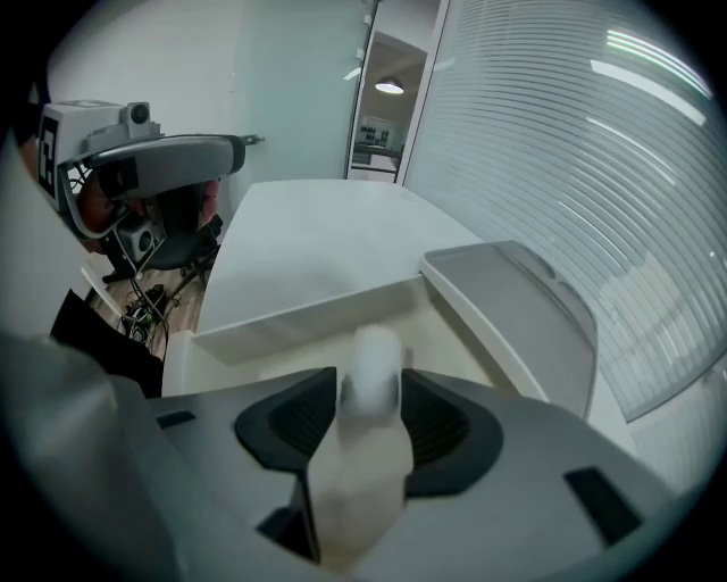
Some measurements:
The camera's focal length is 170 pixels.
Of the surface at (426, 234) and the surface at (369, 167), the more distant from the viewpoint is the surface at (369, 167).
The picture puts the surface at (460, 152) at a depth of 407 mm.
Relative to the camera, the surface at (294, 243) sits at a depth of 246 mm.
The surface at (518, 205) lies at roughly 312 mm from the camera.
